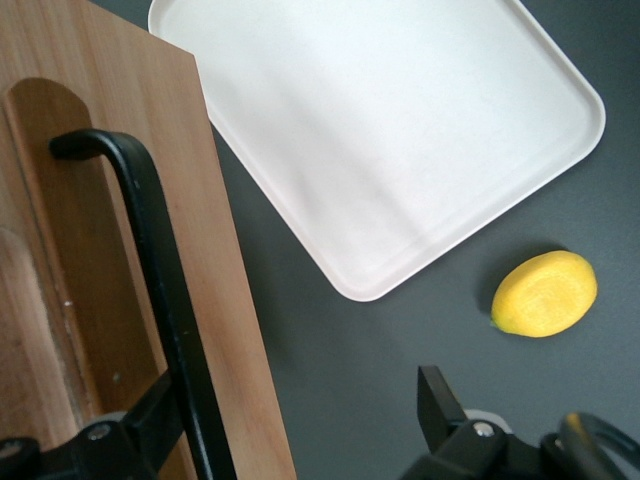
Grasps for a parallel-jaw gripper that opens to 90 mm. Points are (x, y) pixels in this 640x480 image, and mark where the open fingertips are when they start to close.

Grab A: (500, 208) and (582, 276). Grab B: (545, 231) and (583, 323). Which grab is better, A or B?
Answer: B

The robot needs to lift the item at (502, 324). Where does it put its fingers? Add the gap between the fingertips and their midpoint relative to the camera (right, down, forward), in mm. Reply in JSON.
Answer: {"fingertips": [[507, 248], [589, 316]], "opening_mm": 86, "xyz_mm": [188, 35, 323]}

